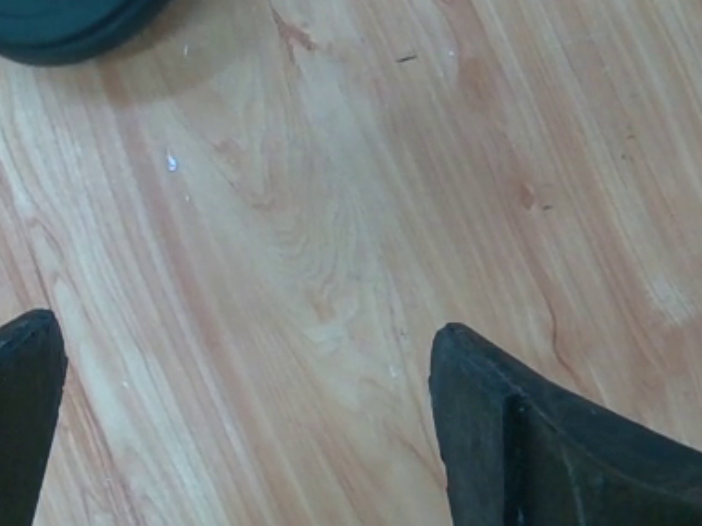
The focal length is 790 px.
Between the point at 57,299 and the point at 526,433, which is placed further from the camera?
the point at 57,299

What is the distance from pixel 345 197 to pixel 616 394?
0.420 feet

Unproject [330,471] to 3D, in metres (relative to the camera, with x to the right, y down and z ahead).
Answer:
(-0.009, 0.082, 0.312)

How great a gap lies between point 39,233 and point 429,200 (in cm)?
16.0

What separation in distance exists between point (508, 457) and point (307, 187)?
0.224 m

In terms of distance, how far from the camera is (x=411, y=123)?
1.030ft

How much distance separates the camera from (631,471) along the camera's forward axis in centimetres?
7.9

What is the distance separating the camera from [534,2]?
1.032 ft

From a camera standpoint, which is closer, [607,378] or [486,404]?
[486,404]

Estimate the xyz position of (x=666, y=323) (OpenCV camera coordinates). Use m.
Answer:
(0.119, 0.023, 0.312)

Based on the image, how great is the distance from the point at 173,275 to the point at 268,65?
94mm

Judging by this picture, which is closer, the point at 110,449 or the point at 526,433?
the point at 526,433

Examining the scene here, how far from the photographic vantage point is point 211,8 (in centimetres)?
31.6

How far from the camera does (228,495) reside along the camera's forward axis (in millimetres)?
312

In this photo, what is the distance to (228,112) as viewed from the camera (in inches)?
12.39

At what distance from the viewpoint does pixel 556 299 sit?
312 mm

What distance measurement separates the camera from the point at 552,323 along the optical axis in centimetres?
31.2

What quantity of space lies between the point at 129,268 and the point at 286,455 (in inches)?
3.86

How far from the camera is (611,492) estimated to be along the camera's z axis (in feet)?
0.238

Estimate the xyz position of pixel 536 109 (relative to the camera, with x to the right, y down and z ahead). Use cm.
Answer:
(7.1, -6.0, 31.4)

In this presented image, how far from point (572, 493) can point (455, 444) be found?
0.049 metres
